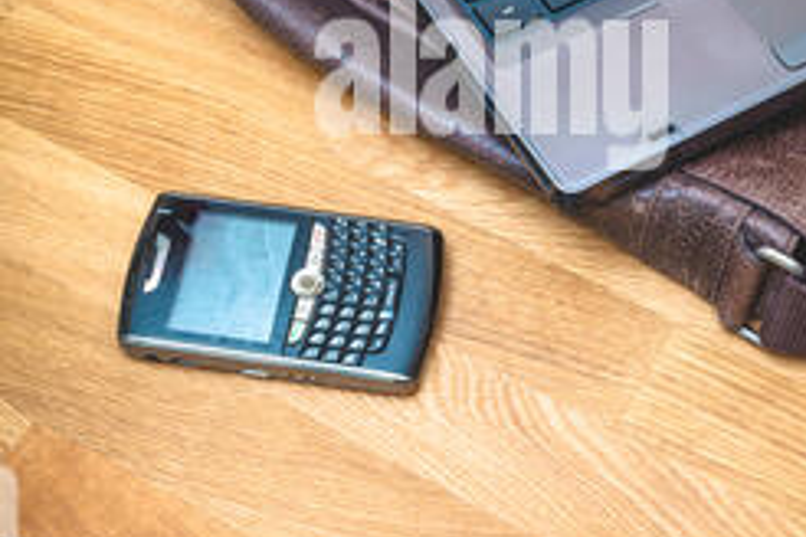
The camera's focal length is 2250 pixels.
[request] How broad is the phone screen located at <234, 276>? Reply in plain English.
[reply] I'd put it at 2 inches.
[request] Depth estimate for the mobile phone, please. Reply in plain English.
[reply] Roughly 32 inches from the viewpoint.
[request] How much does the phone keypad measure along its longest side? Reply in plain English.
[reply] Approximately 2 inches.
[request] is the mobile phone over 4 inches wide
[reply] Nope.
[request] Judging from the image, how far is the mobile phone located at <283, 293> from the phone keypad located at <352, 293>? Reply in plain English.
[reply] Close to 1 inch.
